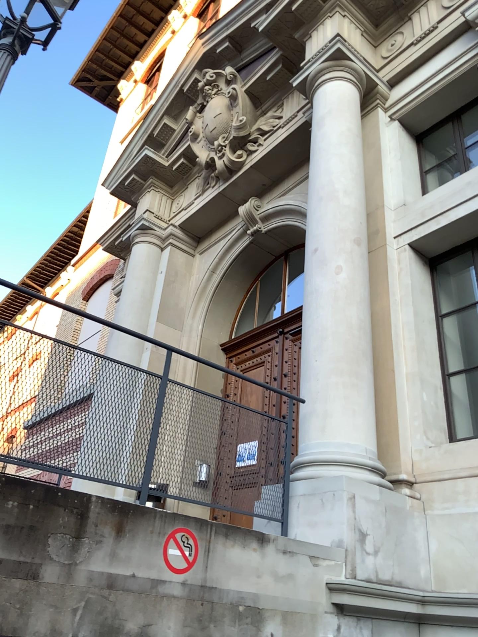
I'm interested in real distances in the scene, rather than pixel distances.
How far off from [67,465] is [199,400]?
0.94m

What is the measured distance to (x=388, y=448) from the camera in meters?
4.10

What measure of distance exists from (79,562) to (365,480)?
2.08m

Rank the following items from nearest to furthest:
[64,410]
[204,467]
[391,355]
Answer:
[64,410] < [204,467] < [391,355]

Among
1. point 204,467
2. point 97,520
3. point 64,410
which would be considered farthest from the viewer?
point 204,467

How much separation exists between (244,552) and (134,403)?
1004 millimetres

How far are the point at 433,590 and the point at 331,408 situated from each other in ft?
4.31

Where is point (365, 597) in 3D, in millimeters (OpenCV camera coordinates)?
(735, 1640, 3023)

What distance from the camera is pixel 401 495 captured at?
3789 mm

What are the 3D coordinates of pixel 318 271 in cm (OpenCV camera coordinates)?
(70, -35, 458)

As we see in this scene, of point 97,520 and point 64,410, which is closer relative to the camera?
point 97,520

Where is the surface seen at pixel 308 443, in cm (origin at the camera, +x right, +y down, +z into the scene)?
(52, 96, 384)

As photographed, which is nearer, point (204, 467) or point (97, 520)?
point (97, 520)

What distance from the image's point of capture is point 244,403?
11.8 ft

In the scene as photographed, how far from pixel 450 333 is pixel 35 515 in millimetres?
3847

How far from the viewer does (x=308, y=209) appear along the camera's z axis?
494 cm

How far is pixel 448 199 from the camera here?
4.50m

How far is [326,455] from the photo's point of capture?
375cm

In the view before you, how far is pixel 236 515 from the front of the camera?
325 cm

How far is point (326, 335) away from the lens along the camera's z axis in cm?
424

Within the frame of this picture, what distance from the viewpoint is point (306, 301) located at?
14.8ft

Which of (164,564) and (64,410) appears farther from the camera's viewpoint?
(64,410)

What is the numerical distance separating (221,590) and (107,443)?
947 mm
